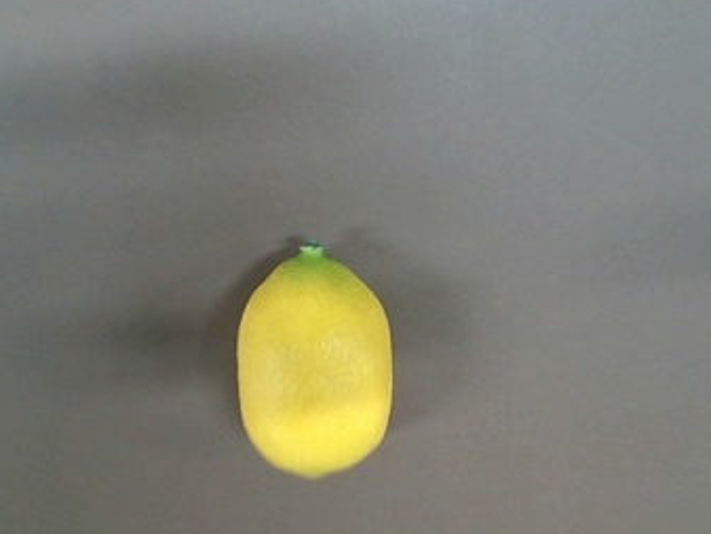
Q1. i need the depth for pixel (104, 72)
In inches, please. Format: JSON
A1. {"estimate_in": 12.4}

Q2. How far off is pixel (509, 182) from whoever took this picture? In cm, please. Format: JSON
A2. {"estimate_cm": 33.0}

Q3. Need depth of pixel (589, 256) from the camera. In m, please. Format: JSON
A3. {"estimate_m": 0.339}

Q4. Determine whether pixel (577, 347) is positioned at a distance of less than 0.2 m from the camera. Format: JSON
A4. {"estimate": false}

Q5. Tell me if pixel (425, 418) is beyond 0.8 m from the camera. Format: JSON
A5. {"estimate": false}

